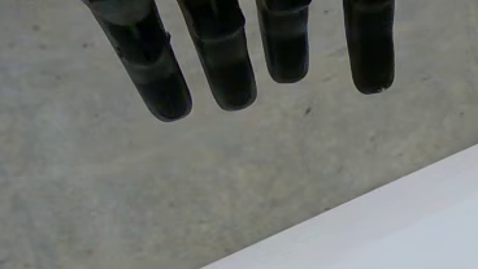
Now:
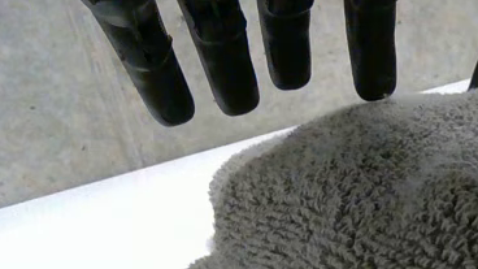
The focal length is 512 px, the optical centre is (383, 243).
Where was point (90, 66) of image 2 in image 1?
[467, 32]
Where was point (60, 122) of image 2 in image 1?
[444, 90]
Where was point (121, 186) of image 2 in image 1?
out of view
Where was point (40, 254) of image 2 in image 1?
out of view
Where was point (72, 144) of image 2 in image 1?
[453, 111]
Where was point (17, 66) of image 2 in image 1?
[413, 41]
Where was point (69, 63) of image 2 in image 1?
[451, 30]
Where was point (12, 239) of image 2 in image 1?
[463, 198]
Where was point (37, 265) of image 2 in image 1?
out of view
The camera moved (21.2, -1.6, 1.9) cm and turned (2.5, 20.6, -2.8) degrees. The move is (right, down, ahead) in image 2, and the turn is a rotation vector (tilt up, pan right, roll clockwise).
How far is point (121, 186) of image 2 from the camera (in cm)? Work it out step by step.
Same point in image 1: out of view, so can't triangulate
Depth ≈ 52.2 cm
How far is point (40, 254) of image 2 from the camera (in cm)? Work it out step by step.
Same point in image 1: out of view, so can't triangulate
Depth ≈ 36.2 cm
